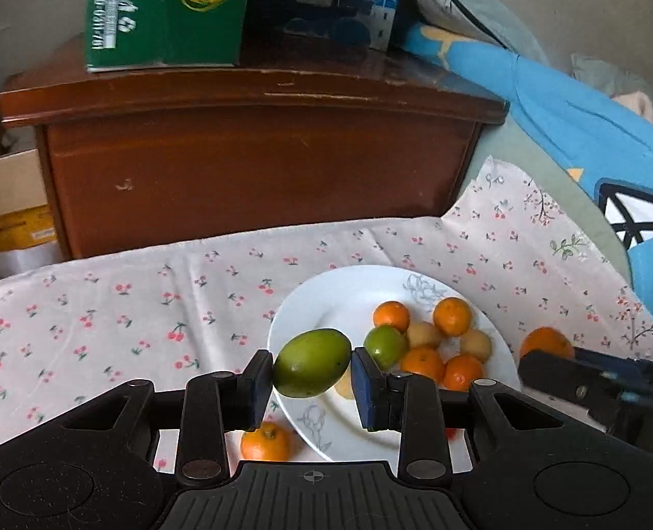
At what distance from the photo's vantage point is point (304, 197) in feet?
1.23

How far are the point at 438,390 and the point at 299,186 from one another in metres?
0.29

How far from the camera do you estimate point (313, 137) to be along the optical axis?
1.081 ft

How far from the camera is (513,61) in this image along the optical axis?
0.37 metres

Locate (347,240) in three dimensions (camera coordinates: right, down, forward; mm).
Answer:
(21, -25, 394)

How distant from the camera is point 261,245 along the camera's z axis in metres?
0.36

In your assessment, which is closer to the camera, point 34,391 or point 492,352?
point 34,391

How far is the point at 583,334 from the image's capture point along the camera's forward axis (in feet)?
1.06

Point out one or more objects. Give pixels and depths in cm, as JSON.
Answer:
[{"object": "green mango", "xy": [311, 363], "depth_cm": 14.0}, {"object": "wooden cabinet", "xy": [252, 157], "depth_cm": 31.9}, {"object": "stray orange", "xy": [265, 442], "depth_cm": 20.1}, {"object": "white plate", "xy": [329, 290], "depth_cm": 32.1}, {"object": "cherry-print cloth", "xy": [108, 311], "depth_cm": 26.9}]

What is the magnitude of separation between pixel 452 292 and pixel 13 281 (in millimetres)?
407

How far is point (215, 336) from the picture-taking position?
276mm

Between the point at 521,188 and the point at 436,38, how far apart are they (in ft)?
0.87

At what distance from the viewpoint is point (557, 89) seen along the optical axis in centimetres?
32.0

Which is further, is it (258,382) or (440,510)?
(258,382)

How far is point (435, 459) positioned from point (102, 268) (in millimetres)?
319

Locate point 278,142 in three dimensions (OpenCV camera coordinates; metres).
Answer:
(-0.041, -0.106, 0.318)

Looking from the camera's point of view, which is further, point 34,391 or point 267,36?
point 267,36

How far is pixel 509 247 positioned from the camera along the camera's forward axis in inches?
15.78
